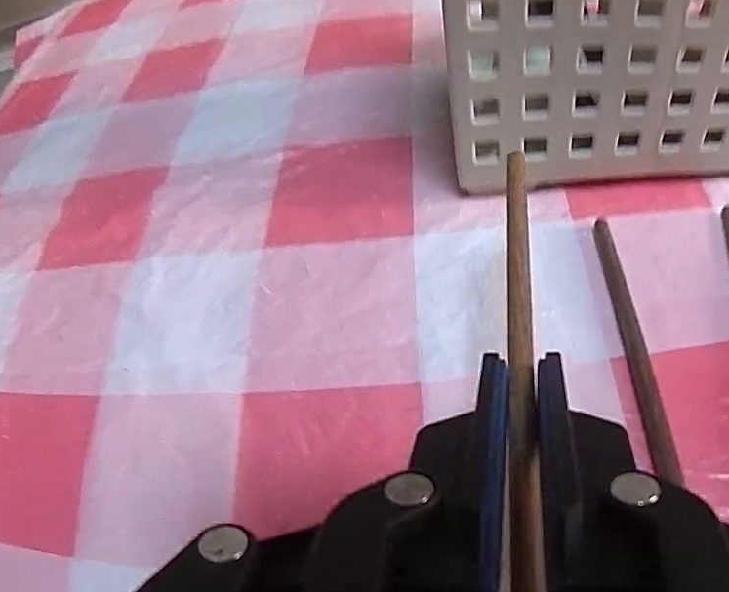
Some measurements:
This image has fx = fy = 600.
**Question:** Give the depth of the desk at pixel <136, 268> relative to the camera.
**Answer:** Its depth is about 0.228 m.

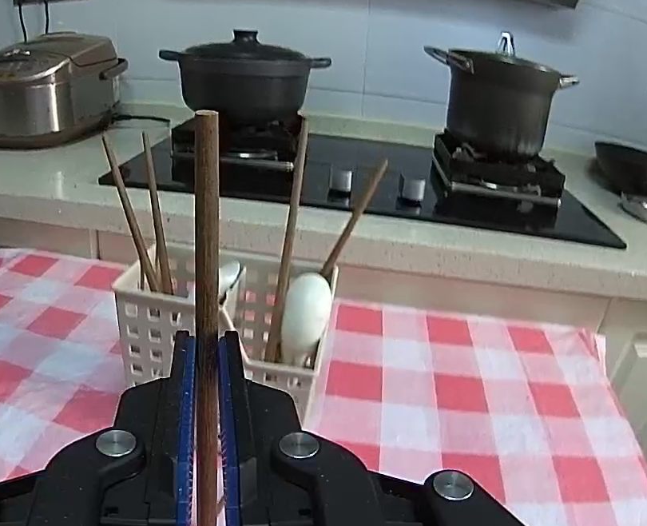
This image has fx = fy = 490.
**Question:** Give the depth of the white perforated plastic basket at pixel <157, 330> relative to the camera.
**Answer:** Its depth is about 0.330 m.

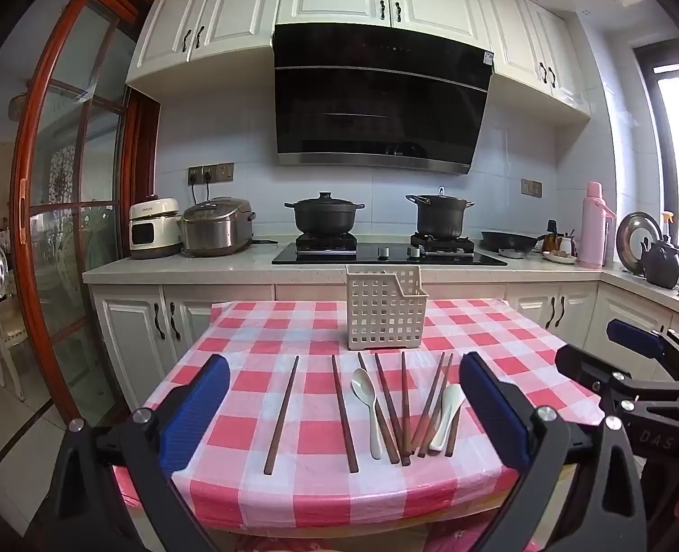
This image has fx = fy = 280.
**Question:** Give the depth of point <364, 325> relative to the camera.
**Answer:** Its depth is about 0.495 m.

